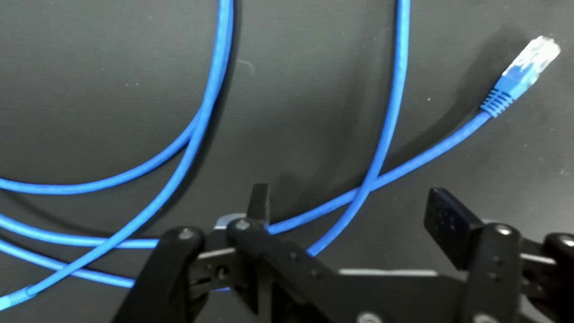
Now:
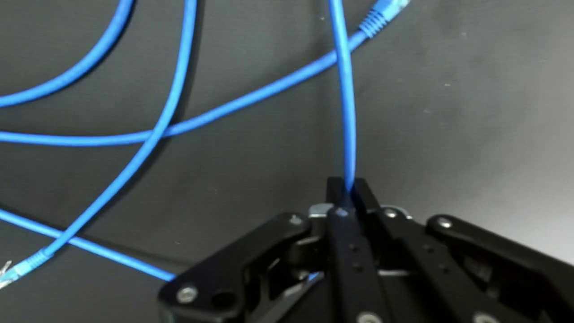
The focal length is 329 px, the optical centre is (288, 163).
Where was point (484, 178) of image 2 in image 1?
out of view
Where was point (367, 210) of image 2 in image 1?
on the gripper
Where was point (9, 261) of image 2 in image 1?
out of view
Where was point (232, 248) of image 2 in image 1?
on the gripper
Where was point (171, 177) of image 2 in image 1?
hidden
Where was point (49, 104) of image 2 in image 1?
[173, 218]
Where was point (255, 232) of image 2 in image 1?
on the gripper
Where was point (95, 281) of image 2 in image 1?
out of view
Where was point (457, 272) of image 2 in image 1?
on the gripper
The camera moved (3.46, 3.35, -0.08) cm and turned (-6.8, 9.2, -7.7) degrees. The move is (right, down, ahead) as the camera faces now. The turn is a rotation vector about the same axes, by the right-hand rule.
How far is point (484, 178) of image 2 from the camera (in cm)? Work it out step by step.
Same point in image 1: out of view, so can't triangulate
Depth: about 23.3 cm
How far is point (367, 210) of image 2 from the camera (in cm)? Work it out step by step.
Same point in image 1: it moves with the camera, so can't triangulate
Depth: about 13.6 cm
